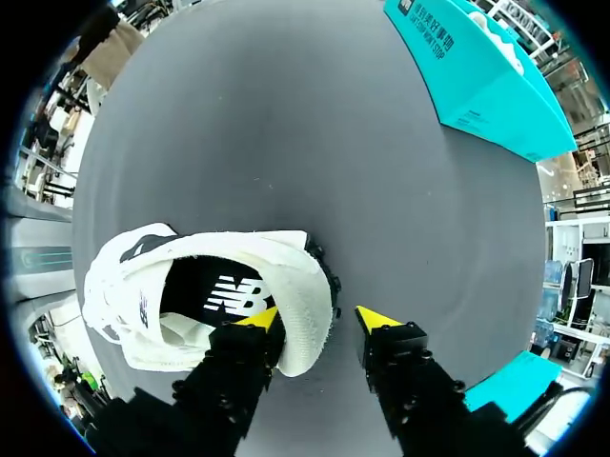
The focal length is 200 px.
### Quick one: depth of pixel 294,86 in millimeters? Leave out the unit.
183

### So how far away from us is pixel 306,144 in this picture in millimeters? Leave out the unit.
182

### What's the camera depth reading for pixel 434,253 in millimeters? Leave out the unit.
189

